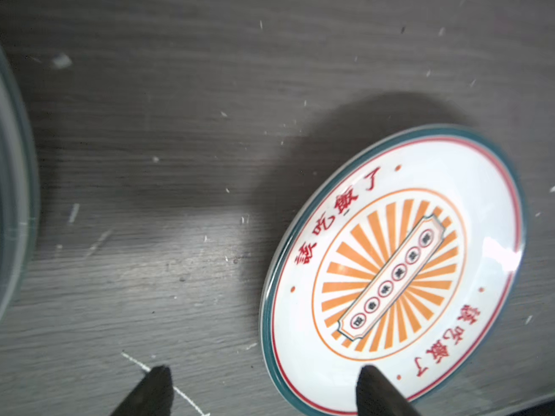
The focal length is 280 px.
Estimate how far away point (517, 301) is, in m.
0.243
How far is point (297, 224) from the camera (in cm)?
13.4
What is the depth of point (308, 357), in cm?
17.1
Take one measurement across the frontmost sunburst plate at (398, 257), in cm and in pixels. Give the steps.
Physical size ≈ 17.7 cm
Opposite edges: (286, 399), (497, 149)
Apparent size = √((497 − 286)² + (399 − 149)²) = 327 px
